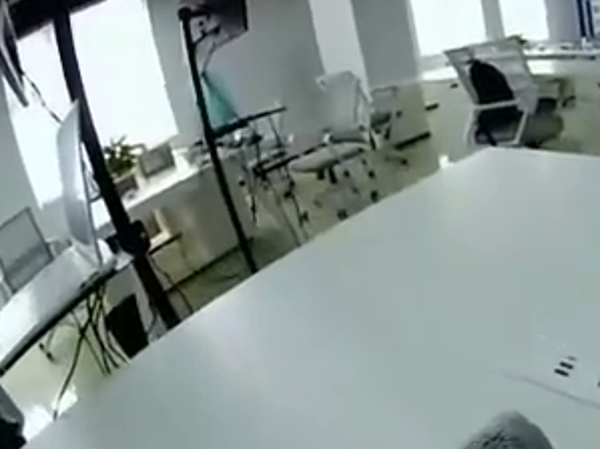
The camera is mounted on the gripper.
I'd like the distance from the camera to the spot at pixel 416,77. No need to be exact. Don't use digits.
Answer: Four hundred twenty-six centimetres
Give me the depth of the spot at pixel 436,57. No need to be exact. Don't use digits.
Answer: Four hundred eighty-six centimetres
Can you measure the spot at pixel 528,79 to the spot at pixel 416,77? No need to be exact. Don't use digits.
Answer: Two hundred fourteen centimetres
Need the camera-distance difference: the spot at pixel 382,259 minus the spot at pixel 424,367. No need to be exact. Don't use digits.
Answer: Twenty-two centimetres
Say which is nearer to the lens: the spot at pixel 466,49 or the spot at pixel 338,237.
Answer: The spot at pixel 338,237
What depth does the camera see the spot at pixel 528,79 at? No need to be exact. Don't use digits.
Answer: Two hundred twenty-three centimetres
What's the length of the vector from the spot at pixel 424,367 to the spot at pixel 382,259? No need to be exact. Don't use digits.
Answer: Twenty-four centimetres
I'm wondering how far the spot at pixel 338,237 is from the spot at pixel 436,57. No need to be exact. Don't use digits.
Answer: Four hundred ninety-one centimetres
